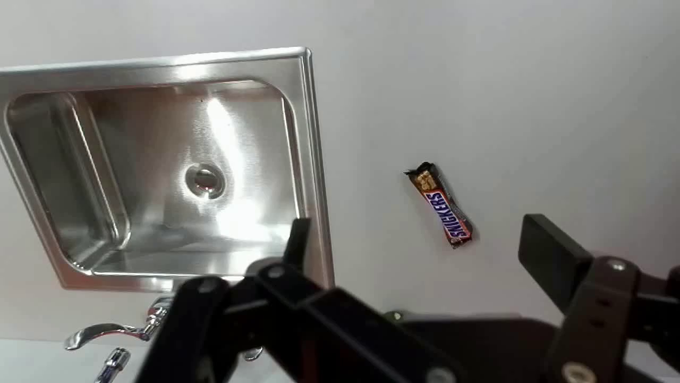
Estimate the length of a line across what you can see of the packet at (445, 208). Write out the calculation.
Actual span ~ 12.5 cm
Opposite edges: (418, 166), (467, 242)
Span in the image = sqrt((467 - 418)**2 + (242 - 166)**2) = 90 px
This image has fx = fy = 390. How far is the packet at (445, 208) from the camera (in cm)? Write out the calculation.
Depth = focal length * actual span / span in the image = 390 * 12.5 / 90 = 54.2 cm
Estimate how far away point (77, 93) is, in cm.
59.6
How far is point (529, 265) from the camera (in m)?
0.155
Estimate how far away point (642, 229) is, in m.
0.488
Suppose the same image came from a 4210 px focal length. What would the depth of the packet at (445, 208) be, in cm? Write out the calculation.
Depth = focal length * actual span / span in the image = 4210 * 12.5 / 90 = 584.7 cm
